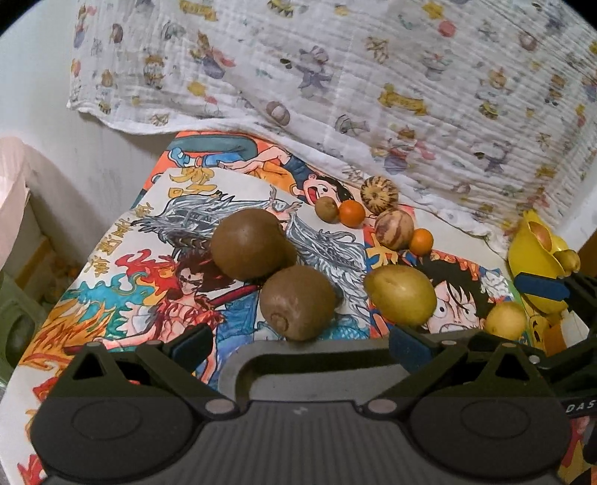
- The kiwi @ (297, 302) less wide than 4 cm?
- no
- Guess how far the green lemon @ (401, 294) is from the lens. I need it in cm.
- 23.1 cm
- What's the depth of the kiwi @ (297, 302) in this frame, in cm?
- 19.3 cm
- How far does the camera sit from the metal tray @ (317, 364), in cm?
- 19.7 cm
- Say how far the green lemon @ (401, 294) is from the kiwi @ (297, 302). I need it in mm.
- 99 mm
